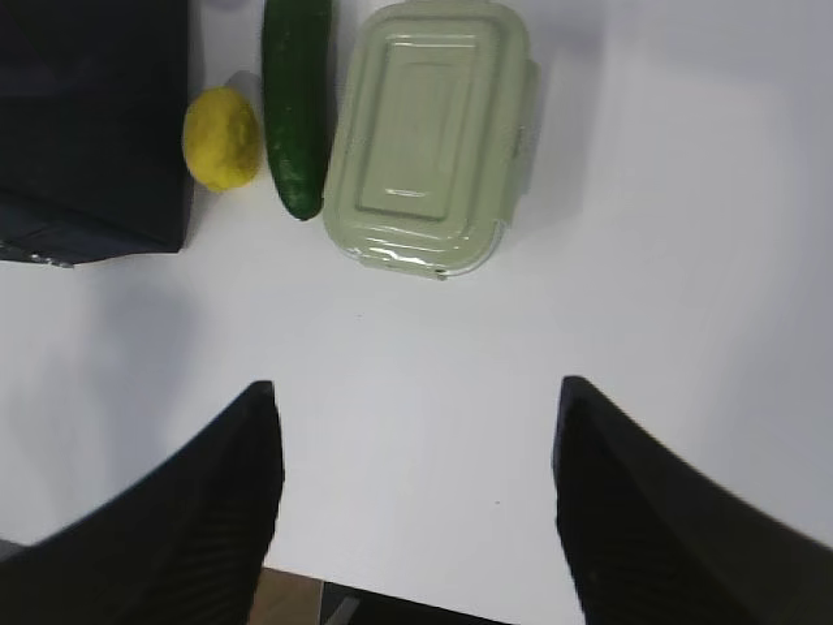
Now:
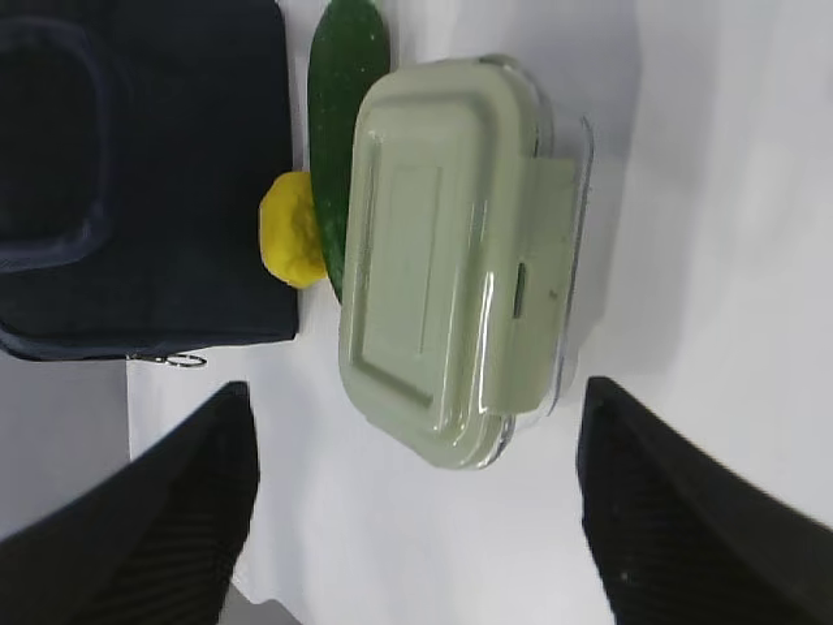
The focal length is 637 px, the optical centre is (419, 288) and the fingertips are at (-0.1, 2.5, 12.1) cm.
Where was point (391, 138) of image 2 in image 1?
[405, 41]
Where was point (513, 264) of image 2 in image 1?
[515, 127]
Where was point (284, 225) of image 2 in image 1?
[221, 126]
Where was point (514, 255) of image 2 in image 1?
[517, 121]
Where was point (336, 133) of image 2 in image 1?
[299, 52]
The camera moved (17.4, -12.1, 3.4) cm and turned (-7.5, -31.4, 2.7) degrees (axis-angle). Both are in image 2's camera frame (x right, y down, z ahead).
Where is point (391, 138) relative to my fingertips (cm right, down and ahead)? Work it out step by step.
Match in image 1: (405, 41)
Lens distortion: small
Without the rotation = (405, 41) rotated by (7.5, 31.4, -2.7) degrees = (784, -119)
Shift in x = 784 - 391 = 393 px
Pixels from centre = 784 - 419 = 365 px
Depth = (focal length * move right - pixels from centre * move ahead) / shift = (637 * 17.4 - 365 * 3.4) / 393 = (11083.8 - 1241) / 393 = 9842.8 / 393 = 25.0 cm
Right of the camera = (x - centre x) * depth / focal length = (391 - 419) * 25.0 / 637 = -1.1 cm
Down from the camera = (y - centre y) * depth / focal length = (138 - 288) * 25.0 / 637 = -5.9 cm
Offset = (right, down, depth) - fingertips = (-1.1, -5.9, 25.0) - (-0.1, 2.5, 12.1) = (-1.0, -8.4, 12.9) cm
If I closed now, would that point be between the fingertips? no
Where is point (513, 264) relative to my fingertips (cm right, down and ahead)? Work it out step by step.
Match in image 1: (515, 127)
Lens distortion: small
Without the rotation = (515, 127) rotated by (7.5, 31.4, -2.7) degrees = (958, -47)
Shift in x = 958 - 513 = 445 px
Pixels from centre = 958 - 419 = 539 px
Depth = (focal length * move right - pixels from centre * move ahead) / shift = (637 * 17.4 - 539 * 3.4) / 445 = (11083.8 - 1832.6) / 445 = 9251.2 / 445 = 20.8 cm
Right of the camera = (x - centre x) * depth / focal length = (513 - 419) * 20.8 / 637 = 3.1 cm
Down from the camera = (y - centre y) * depth / focal length = (264 - 288) * 20.8 / 637 = -0.8 cm
Offset = (right, down, depth) - fingertips = (3.1, -0.8, 20.8) - (-0.1, 2.5, 12.1) = (3.2, -3.3, 8.7) cm
If I closed now, would that point be between the fingertips? no
